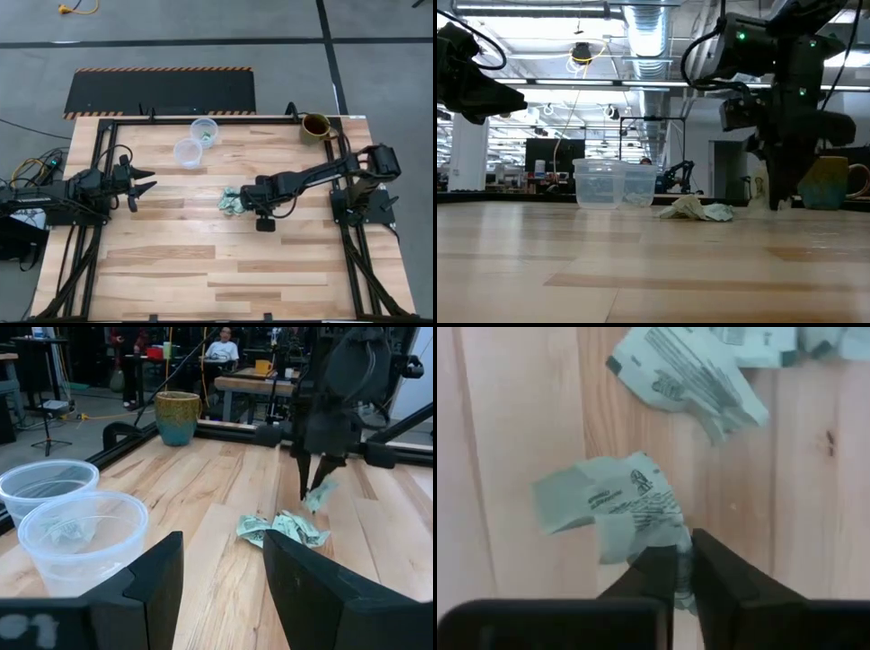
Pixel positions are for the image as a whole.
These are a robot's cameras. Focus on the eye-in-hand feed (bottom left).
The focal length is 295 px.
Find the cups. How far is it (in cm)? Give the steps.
Position in the image: (43, 485)
Edge pixels: (4, 503), (87, 462)
Size in the image = sqrt((87 - 4)^2 + (503 - 462)^2) = 93 px
Physical size: about 10.4 cm
Distance from the camera = focal length * physical size / size in the image = 295 * 10.4 / 93 = 33.0 cm
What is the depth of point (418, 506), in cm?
48.4
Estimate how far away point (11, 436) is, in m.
3.10
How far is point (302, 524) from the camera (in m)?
0.39
